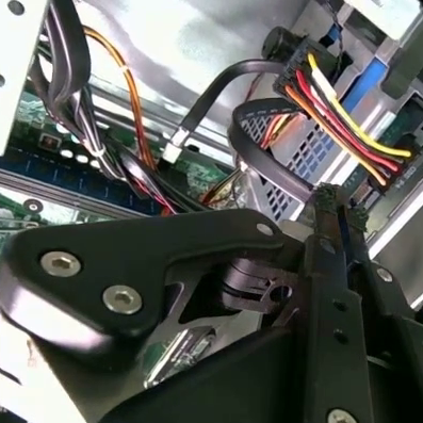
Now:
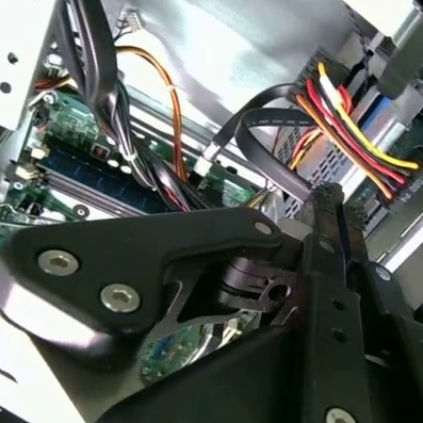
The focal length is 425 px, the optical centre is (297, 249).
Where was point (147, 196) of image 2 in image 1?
[108, 185]
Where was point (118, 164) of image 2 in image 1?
[73, 154]
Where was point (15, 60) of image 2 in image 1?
[1, 81]
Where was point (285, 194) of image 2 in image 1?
[261, 175]
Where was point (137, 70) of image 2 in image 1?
hidden
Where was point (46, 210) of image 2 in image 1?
out of view
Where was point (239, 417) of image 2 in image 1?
on the gripper
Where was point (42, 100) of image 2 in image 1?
out of view
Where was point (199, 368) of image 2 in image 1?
on the gripper
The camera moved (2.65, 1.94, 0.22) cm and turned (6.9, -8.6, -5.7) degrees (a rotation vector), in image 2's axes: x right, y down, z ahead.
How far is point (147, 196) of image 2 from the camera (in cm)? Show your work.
In image 1: (108, 185)
Lens distortion: small
With the camera's turn undone = (108, 185) rotated by (-6.9, 8.6, 5.7) degrees = (186, 224)
Parallax in x = 186 - 147 = 39 px
Pixels from centre = 186 - 297 = -111 px
Depth = (focal length · move right - pixels from centre · move ahead) / parallax = (425 · 2.65 - (-111) · 0.22) / 39 = (1126.25 - (-24.42)) / 39 = 1150.67 / 39 = 29.5 cm
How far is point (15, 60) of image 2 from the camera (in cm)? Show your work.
In image 1: (1, 81)
Lens distortion: too large to triangulate
Depth ≈ 12.5 cm
